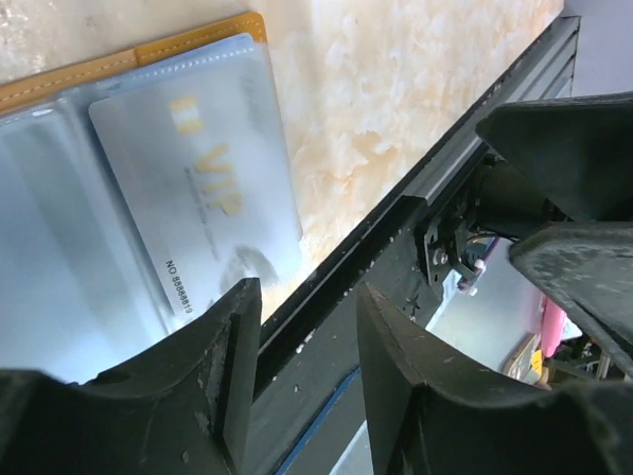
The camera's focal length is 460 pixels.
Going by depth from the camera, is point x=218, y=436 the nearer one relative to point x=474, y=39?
Yep.
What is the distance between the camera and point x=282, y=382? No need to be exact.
25 centimeters.
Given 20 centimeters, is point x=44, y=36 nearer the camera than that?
Yep.
